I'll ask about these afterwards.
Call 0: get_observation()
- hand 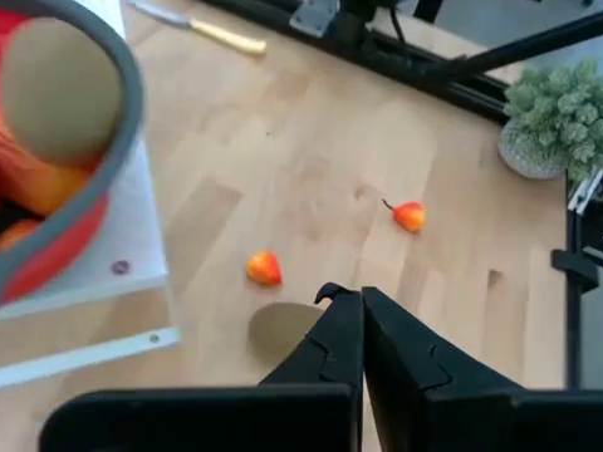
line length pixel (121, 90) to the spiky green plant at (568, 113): 44.3cm
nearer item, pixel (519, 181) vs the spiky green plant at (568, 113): the spiky green plant at (568, 113)
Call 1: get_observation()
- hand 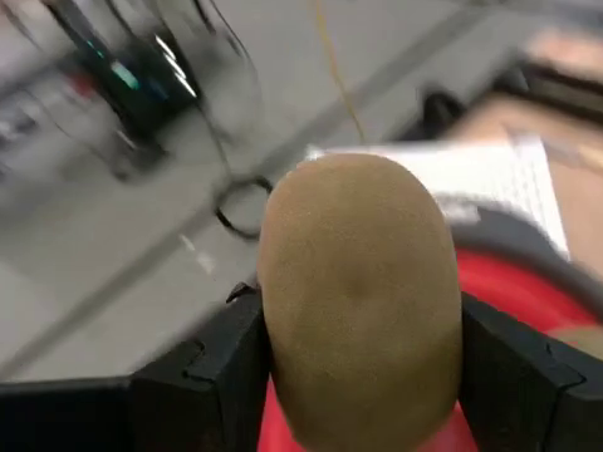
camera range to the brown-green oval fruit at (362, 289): 8.2cm
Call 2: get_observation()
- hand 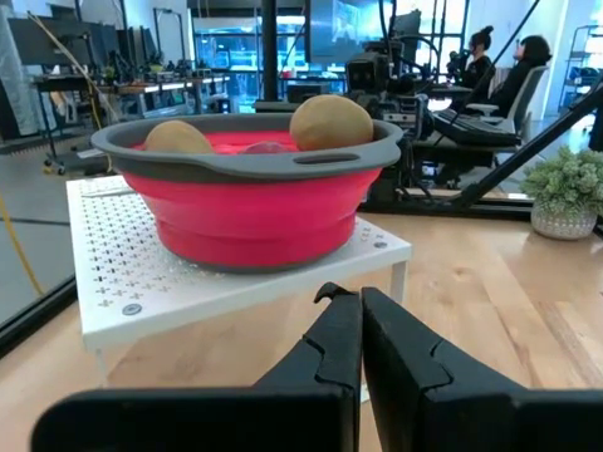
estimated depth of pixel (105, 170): 418.1cm
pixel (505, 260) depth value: 57.4cm
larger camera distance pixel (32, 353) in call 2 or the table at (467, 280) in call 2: the table at (467, 280) in call 2
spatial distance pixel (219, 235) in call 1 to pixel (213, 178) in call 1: 39.9cm
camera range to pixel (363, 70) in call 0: 58.9cm
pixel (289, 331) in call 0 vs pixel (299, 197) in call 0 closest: pixel (289, 331) in call 0
